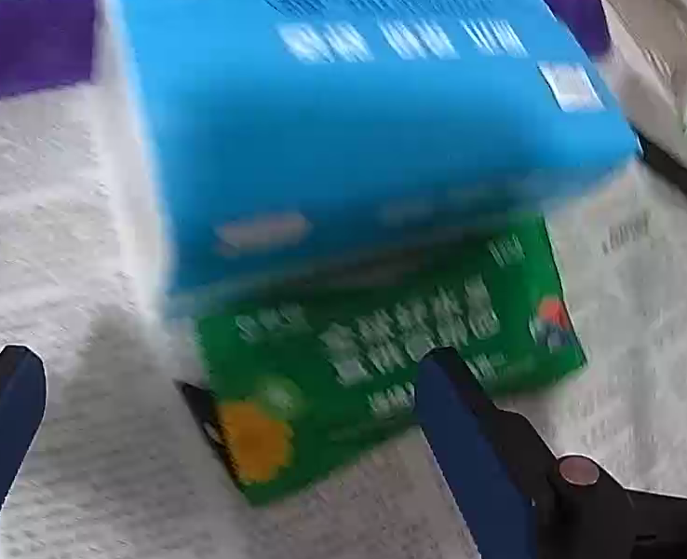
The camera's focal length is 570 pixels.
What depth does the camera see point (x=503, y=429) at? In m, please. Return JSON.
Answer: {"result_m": 0.092}
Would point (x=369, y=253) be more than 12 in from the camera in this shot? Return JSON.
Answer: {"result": false}
